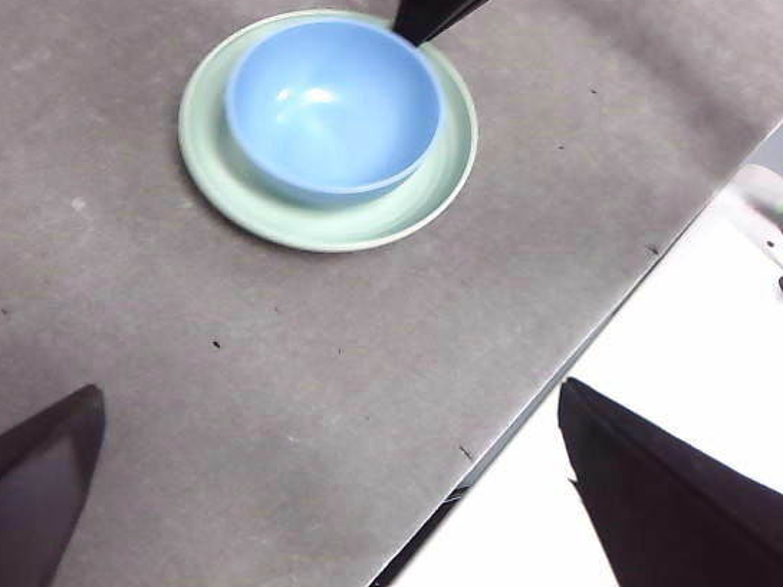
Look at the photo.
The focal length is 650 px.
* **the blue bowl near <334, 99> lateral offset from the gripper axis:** left by 1 mm
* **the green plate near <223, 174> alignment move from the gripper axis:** left by 77 mm, down by 41 mm
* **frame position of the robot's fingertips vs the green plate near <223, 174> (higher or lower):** lower
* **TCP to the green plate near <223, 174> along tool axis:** 330 mm
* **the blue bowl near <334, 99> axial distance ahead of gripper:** 409 mm
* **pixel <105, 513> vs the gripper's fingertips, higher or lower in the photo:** lower
